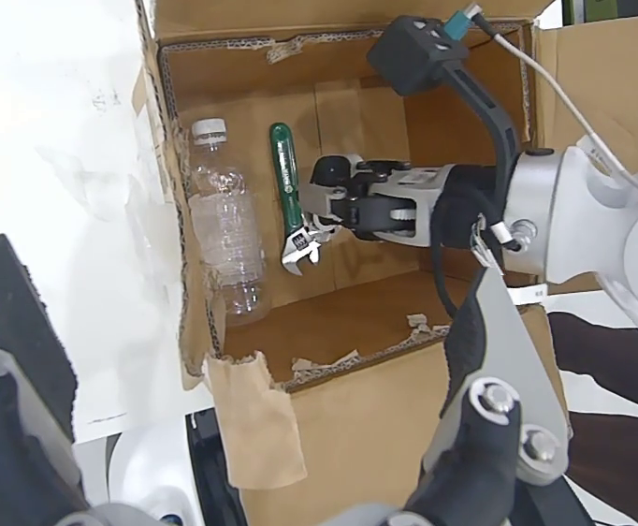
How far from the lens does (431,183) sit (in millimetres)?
301

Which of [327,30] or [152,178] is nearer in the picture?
[327,30]

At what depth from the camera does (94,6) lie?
1.163ft

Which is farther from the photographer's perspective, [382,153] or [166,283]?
[382,153]

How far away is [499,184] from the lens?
10.61 inches

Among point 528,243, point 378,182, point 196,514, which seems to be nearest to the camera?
point 528,243

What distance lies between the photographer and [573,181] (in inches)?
9.93

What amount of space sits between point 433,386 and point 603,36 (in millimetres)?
313

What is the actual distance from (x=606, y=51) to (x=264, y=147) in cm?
29.9

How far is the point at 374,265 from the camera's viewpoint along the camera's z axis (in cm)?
52.5

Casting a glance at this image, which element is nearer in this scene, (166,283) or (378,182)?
(378,182)

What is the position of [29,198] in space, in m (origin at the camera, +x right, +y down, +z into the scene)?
(-0.250, -0.056, 0.353)

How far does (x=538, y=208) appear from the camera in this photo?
26.3cm

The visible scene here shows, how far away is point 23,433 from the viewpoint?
6.8 cm

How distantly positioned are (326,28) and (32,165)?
10.58 inches

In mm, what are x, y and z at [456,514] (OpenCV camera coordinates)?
(20, 37, 69)

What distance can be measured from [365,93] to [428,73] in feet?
0.804

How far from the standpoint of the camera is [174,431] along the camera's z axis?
749 millimetres

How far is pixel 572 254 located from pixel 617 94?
0.215 m

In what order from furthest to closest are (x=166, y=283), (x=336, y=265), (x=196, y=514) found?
1. (x=196, y=514)
2. (x=336, y=265)
3. (x=166, y=283)

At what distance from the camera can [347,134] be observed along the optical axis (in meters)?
0.484

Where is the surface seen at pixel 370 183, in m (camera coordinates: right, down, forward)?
(0.037, -0.057, 0.331)

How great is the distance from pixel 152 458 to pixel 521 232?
2.301 feet
